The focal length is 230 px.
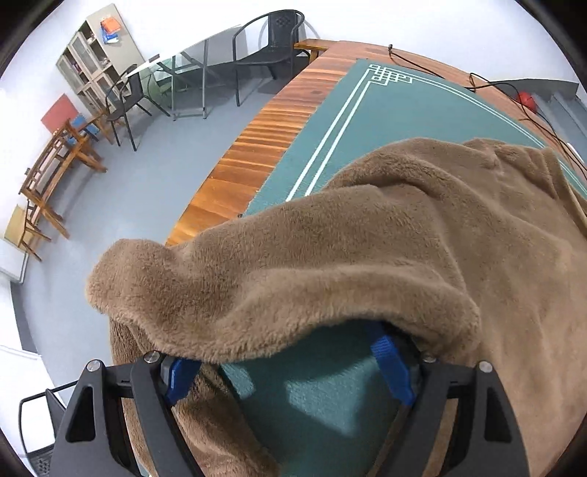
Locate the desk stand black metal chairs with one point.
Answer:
[271,41]

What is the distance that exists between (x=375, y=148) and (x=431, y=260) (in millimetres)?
135

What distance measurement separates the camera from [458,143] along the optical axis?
175 millimetres

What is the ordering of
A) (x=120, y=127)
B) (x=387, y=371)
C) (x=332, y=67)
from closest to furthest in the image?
1. (x=387, y=371)
2. (x=332, y=67)
3. (x=120, y=127)

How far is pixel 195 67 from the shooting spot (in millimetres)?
1412

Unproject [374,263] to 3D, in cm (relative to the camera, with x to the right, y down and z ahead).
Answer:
(3.7, 0.6, 9.4)

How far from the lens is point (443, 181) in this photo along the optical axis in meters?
0.117

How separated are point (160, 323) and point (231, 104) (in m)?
1.990

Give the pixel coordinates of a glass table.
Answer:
[190,63]

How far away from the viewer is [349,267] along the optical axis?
0.087 m

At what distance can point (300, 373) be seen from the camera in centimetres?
12.4

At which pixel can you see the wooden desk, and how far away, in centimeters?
[253,147], 21.3 centimeters

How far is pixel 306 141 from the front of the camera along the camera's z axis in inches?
7.88

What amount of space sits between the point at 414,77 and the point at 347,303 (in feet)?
1.267

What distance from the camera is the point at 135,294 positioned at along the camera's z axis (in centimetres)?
7.3

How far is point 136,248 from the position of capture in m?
0.085

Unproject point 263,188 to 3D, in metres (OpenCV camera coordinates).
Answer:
(-0.022, -0.052, 0.186)

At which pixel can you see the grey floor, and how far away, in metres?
(154, 176), 1.382 metres

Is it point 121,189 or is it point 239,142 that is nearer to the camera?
point 239,142

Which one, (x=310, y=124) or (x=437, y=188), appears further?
(x=310, y=124)

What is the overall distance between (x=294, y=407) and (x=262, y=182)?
176mm

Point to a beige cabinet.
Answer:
(99, 59)
